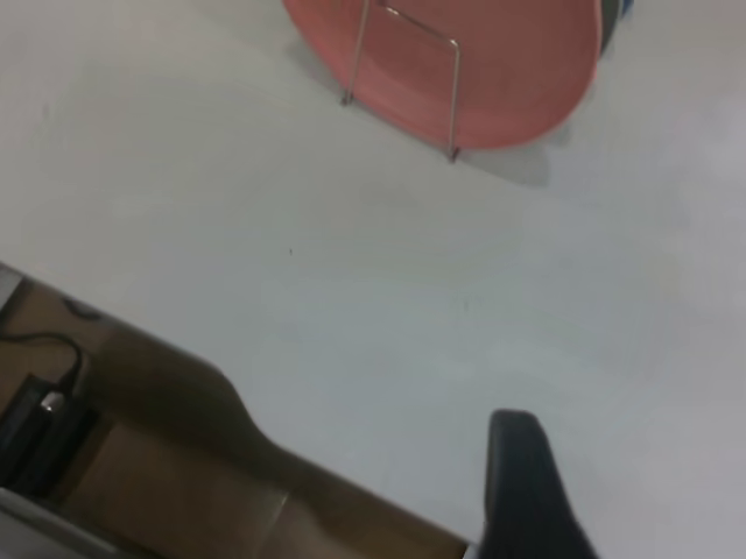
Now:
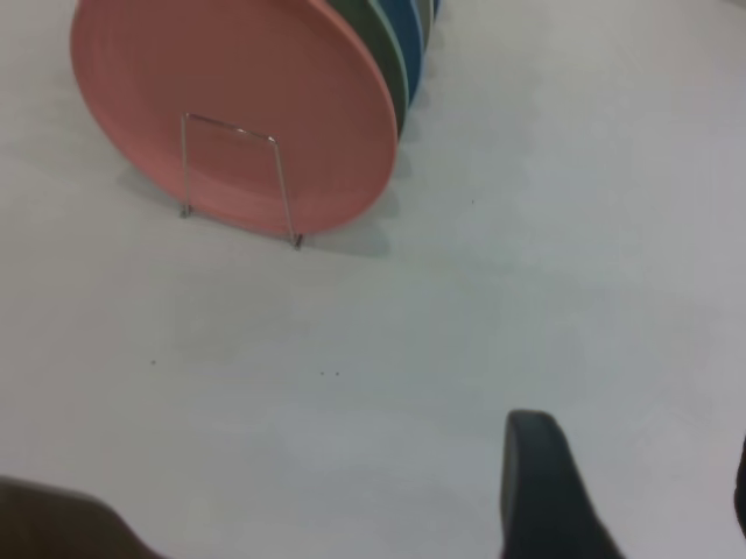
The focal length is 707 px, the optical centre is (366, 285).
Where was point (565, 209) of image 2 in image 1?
out of view
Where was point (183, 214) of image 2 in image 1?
[344, 101]
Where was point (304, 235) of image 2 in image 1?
[462, 150]
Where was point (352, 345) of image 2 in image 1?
[485, 277]
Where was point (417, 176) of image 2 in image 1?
[600, 107]
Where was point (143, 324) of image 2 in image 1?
[285, 208]
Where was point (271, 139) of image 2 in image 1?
[453, 42]
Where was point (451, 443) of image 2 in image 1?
[564, 402]
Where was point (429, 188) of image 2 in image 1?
[610, 123]
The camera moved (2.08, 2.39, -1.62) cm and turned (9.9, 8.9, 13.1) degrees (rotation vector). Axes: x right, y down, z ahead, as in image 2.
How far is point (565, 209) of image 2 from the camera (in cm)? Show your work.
Match in image 1: out of view, so can't triangulate
Estimated depth ≈ 54.0 cm
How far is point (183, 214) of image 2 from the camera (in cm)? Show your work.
Match in image 1: (344, 101)
Lens distortion: small
With the camera's turn undone = (344, 101) rotated by (-9.9, -8.9, -13.1) degrees = (208, 246)
Disparity in y = 246 - 214 = 32 px
Pixels from centre = 246 - 285 = -39 px
Depth = (focal length × move down - pixels from centre × move ahead) / disparity = (707 × 2.39 - (-39) × (-1.62)) / 32 = (1689.73 - 63.18) / 32 = 1626.55 / 32 = 50.8 cm
